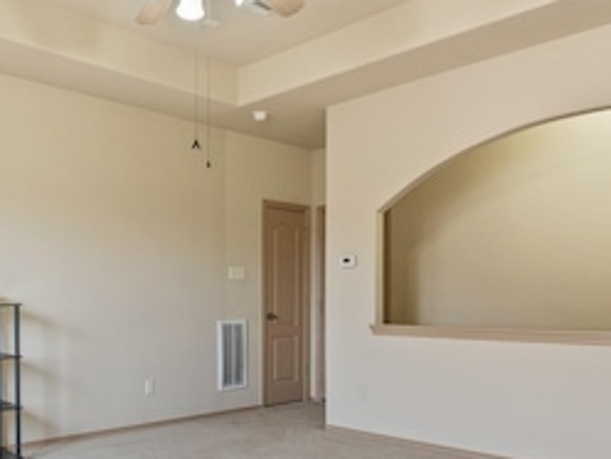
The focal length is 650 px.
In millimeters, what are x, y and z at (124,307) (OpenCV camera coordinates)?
(-1596, 683, 5457)

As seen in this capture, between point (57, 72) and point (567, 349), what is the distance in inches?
160

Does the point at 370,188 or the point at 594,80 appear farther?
the point at 370,188

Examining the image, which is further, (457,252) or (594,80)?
(457,252)

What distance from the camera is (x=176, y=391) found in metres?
5.82

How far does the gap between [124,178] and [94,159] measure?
12.8 inches

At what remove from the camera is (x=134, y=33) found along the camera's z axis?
491cm

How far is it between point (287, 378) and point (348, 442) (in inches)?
77.1

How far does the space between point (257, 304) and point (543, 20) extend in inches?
144

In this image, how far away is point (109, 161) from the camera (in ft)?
17.9

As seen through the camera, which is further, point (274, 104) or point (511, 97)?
point (274, 104)

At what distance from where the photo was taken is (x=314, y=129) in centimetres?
669

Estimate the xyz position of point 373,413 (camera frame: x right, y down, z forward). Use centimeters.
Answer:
(52, 154, 542)

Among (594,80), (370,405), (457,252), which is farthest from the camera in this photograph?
(457,252)

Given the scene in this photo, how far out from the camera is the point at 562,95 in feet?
15.3

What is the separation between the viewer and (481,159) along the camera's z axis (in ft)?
22.1

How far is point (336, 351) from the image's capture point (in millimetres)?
5702

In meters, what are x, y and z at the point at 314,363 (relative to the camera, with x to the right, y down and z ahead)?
(0.05, 1.56, 7.45)

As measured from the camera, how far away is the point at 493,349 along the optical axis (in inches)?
193

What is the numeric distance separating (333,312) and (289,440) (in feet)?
3.94

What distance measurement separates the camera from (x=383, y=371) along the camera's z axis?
213 inches

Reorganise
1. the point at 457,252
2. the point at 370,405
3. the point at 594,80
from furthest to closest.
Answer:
the point at 457,252
the point at 370,405
the point at 594,80

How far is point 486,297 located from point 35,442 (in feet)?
14.7
